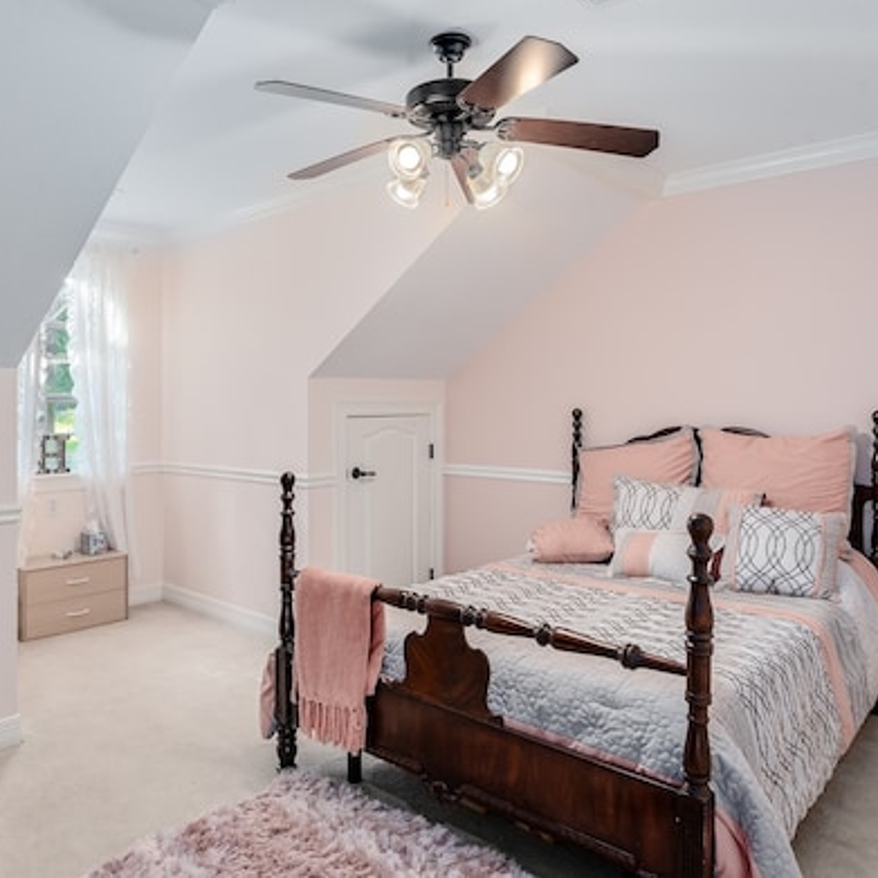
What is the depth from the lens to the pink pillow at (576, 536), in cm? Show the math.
Edge pixels: (529, 544), (613, 544)
Actual span parallel to the image plane ≈ 38.1 cm
Span in pixels = 613 - 529 = 84 px
Focal length ≈ 790 px
Distance from the camera = focal length * actual span / span in pixels = 790 * 38.1 / 84 = 358.3 cm
